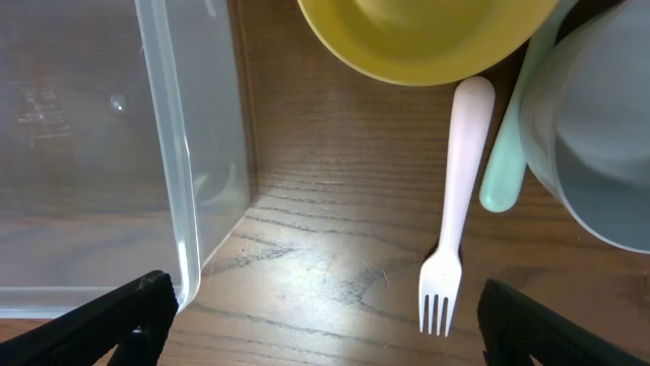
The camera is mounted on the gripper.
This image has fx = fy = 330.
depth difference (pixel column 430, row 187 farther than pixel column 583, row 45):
7.6 centimetres.
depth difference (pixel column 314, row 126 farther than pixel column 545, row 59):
4.2 centimetres.
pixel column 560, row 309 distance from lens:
20.9 centimetres.
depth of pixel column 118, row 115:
22.0 centimetres.
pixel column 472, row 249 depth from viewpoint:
20.9 centimetres.
